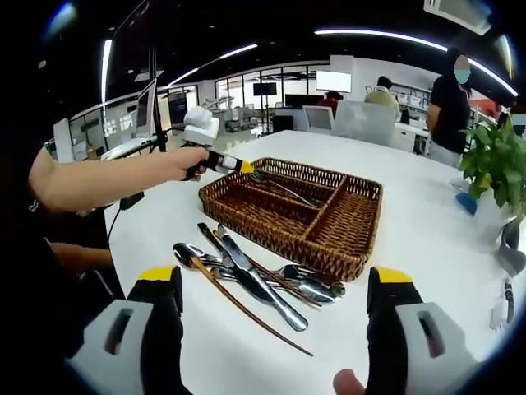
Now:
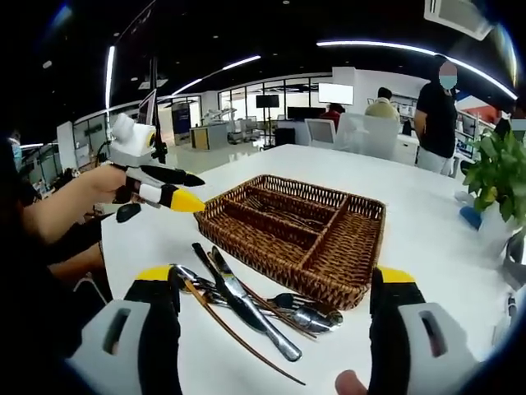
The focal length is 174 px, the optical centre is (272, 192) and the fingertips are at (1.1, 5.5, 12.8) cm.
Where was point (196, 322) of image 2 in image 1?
[206, 297]
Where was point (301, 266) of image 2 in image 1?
[304, 237]
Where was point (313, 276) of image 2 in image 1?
[316, 246]
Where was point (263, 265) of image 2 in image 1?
[268, 240]
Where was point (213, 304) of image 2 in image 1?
[221, 278]
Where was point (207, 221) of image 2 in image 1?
[212, 201]
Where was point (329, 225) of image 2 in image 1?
[329, 201]
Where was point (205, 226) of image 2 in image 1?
[211, 206]
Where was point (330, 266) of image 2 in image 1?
[331, 240]
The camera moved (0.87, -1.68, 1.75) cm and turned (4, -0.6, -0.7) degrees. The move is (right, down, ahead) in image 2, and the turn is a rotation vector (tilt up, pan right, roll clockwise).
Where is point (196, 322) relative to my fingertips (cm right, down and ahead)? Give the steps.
Match in image 1: (206, 297)
Lens distortion: too large to triangulate
Estimated depth ≈ 16.6 cm
Right of the camera ≈ -10.0 cm
Down from the camera ≈ 17.2 cm
From the fingertips = (right, down, depth) - fingertips = (-10.0, 17.2, 16.6) - (1.1, 5.5, 12.8) = (-11.1, 11.7, 3.8) cm
Between the fingers? no
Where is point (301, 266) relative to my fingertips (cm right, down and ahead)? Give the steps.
Match in image 1: (304, 237)
Lens distortion: too large to triangulate
Estimated depth ≈ 21.3 cm
Right of the camera ≈ 3.8 cm
Down from the camera ≈ 9.8 cm
From the fingertips = (right, down, depth) - fingertips = (3.8, 9.8, 21.3) - (1.1, 5.5, 12.8) = (2.7, 4.3, 8.5) cm
Between the fingers? no
